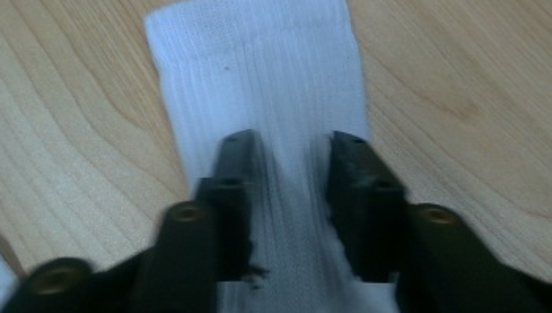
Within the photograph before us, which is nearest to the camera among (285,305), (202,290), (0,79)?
(202,290)

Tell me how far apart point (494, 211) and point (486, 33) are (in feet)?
0.212

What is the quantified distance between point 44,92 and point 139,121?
3.6 cm

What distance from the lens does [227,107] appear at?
0.370 ft

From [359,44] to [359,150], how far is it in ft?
0.176

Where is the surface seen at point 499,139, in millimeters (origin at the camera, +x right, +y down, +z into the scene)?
(76, -6, 120)

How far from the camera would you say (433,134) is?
11.9 centimetres

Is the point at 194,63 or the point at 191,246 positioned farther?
the point at 194,63

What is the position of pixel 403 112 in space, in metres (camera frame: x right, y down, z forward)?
(0.044, -0.015, 0.120)

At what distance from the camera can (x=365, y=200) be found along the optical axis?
0.242ft

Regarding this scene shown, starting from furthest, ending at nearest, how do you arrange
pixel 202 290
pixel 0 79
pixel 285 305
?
pixel 0 79
pixel 285 305
pixel 202 290

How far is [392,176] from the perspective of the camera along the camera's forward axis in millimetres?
77

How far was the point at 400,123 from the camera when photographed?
0.391 ft

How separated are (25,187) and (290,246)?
3.47 inches

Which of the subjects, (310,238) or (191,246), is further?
(310,238)

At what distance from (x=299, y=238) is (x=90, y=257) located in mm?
66

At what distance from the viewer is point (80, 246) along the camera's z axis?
0.105 metres

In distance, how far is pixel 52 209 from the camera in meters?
0.107

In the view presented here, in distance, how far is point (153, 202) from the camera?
0.109 m

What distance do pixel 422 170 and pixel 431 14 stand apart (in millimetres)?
59

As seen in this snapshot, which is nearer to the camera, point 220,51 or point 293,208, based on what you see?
point 293,208

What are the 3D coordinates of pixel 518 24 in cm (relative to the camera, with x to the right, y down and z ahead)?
(9.0, -4.9, 13.0)

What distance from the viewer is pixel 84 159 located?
0.362ft
